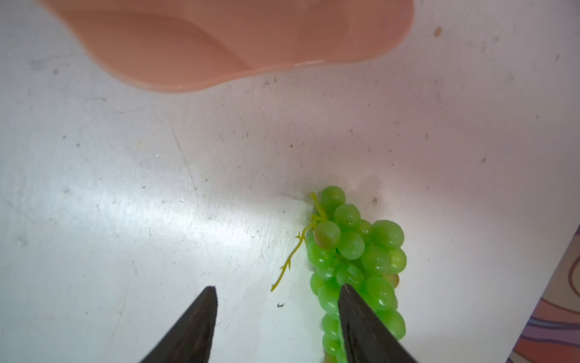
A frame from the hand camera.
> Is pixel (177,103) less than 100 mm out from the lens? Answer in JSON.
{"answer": false}
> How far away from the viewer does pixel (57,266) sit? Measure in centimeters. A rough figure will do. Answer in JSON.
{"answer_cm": 14}
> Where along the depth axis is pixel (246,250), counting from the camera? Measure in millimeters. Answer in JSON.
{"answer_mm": 166}
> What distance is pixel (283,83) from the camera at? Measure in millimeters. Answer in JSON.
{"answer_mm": 141}
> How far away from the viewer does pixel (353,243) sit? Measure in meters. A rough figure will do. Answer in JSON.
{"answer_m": 0.13}
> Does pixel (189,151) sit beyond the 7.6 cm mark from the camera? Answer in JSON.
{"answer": true}
